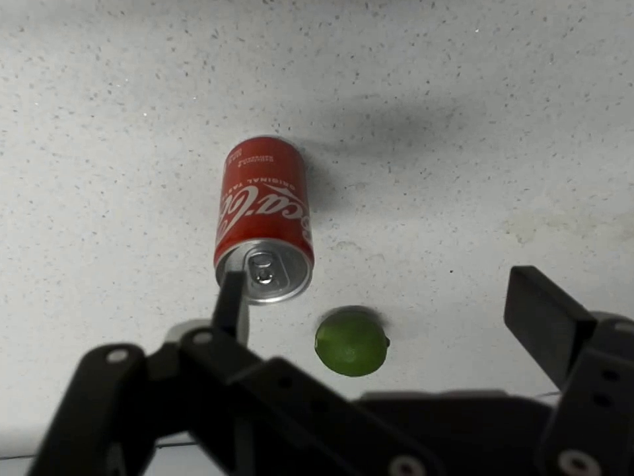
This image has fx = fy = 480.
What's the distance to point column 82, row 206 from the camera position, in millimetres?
349 millimeters.

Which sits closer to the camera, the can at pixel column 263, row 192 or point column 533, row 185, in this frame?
Should be the can at pixel column 263, row 192.

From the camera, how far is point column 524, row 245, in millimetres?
Depth: 407 millimeters.

